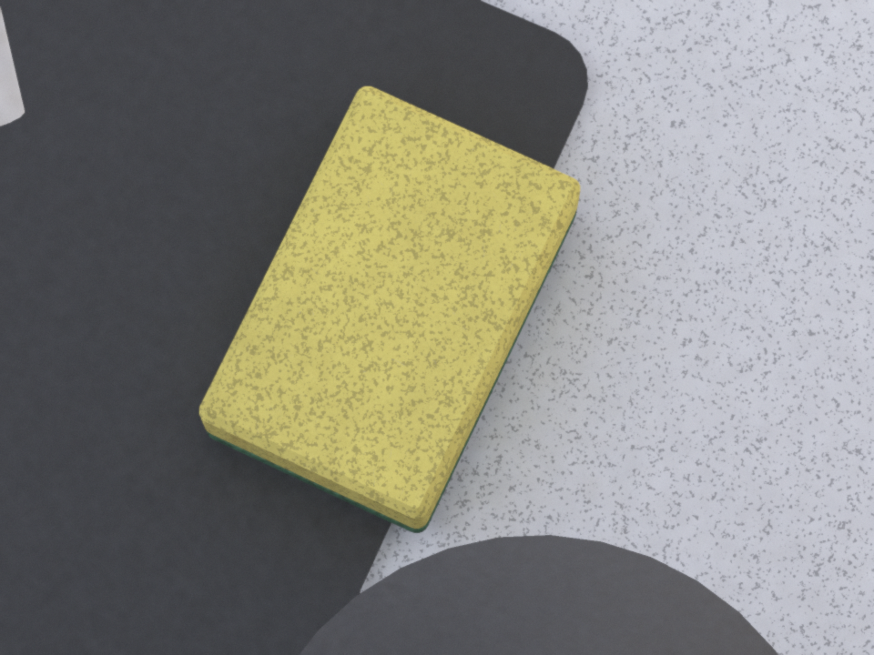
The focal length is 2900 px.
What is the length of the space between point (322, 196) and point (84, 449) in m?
0.081

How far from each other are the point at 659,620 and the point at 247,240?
28.8 centimetres

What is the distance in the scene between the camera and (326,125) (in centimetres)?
68.4

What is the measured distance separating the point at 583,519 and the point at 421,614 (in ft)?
0.849

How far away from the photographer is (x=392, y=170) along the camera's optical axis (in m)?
0.657

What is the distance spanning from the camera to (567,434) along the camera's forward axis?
2.199 feet

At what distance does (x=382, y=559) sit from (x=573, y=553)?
24.3 centimetres

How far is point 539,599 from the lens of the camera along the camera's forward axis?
15.91 inches

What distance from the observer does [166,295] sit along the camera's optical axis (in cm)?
67.5

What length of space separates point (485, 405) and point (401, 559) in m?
0.040

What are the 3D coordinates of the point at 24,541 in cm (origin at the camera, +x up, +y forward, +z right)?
(-4.9, 66.2, -9.4)

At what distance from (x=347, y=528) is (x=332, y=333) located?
4.7 cm

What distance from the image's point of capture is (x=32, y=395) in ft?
2.198

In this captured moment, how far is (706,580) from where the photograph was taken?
66.3cm

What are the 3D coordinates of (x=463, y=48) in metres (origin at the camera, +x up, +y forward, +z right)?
(0.066, 0.688, 0.006)

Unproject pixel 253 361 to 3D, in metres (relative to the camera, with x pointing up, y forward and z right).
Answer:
(-0.008, 0.647, -0.041)

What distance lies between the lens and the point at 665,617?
1.343 feet

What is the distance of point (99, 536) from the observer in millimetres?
662
